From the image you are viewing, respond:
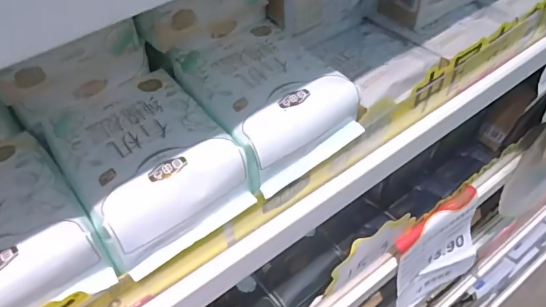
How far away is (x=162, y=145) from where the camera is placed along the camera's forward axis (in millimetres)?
280

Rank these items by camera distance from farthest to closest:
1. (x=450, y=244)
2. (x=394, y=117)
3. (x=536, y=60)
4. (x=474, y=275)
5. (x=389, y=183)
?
(x=474, y=275), (x=450, y=244), (x=389, y=183), (x=536, y=60), (x=394, y=117)

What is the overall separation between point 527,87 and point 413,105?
0.22m

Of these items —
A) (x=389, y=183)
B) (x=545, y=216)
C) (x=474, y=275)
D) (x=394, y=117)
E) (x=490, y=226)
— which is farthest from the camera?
(x=545, y=216)

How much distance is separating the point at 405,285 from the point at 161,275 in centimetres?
41.9

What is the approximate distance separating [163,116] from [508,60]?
1.114 ft

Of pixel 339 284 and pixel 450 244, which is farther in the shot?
pixel 450 244

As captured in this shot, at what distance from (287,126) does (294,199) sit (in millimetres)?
68

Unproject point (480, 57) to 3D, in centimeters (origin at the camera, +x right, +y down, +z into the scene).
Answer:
(18.2, -8.4, 40.7)

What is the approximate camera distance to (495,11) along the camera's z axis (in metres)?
0.43

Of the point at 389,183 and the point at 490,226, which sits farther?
the point at 490,226

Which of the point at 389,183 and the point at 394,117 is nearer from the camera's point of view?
the point at 394,117

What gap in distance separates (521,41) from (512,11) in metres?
0.03

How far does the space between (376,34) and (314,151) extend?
0.15 m

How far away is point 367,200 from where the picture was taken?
0.60 m

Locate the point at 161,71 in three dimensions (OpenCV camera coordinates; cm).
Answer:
(-8.3, -6.1, 34.5)

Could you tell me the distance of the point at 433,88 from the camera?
0.38m

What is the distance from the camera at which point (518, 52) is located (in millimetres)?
455

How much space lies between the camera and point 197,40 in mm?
345

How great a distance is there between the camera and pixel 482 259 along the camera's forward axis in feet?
3.39

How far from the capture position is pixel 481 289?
1.13 m

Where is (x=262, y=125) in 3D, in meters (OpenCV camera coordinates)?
(-0.007, -0.018, 0.295)

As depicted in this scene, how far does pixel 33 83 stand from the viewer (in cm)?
27.8
